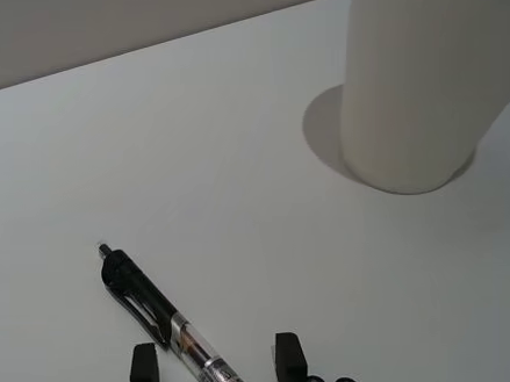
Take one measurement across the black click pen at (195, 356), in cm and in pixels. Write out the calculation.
Real size: about 1.1 cm
Endpoints: (187, 365), (208, 345)
Size in the image = sqrt((208 - 187)^2 + (365 - 345)^2) = 29 px
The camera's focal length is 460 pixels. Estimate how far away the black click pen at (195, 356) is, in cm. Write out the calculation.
Depth = focal length * real size / size in the image = 460 * 1.1 / 29 = 17.4 cm
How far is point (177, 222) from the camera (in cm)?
22.2
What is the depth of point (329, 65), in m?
0.293
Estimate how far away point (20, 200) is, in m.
0.234
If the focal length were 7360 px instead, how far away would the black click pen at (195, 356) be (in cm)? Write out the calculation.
Depth = focal length * real size / size in the image = 7360 * 1.1 / 29 = 279.2 cm
